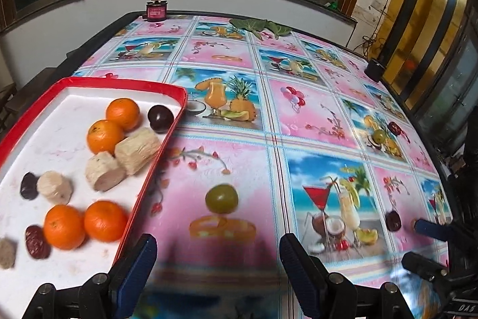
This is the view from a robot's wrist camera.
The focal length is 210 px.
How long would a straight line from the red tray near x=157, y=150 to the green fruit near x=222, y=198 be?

0.071 metres

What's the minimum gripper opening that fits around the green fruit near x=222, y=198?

0.027 metres

